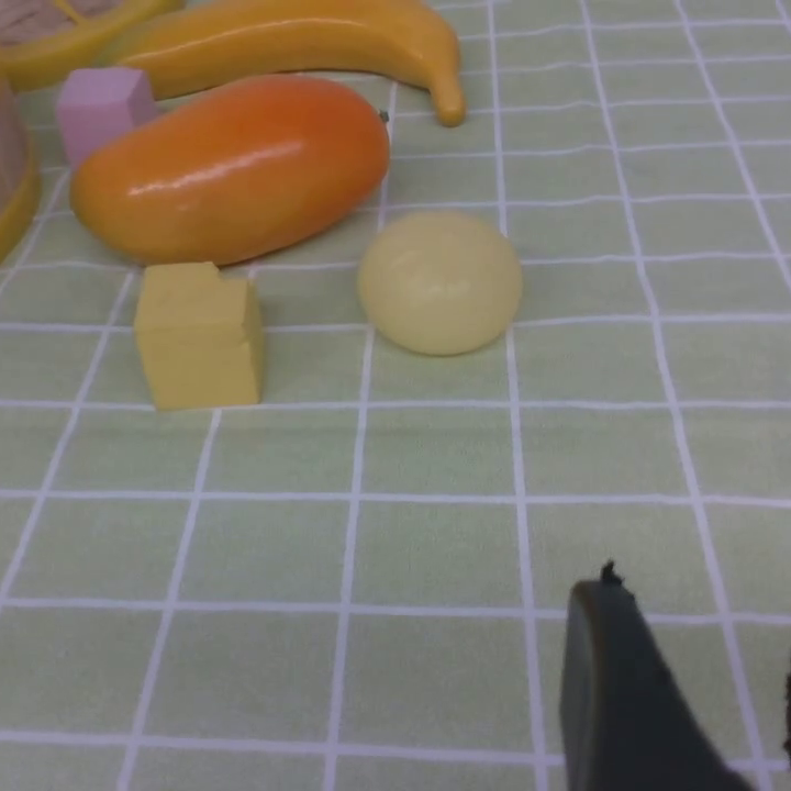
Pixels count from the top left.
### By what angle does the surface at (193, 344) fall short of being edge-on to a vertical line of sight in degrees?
0

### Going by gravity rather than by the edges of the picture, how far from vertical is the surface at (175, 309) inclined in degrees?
89

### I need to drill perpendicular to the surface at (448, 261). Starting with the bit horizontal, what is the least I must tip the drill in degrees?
65

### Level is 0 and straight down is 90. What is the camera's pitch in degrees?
42

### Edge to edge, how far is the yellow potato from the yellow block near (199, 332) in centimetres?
3.5

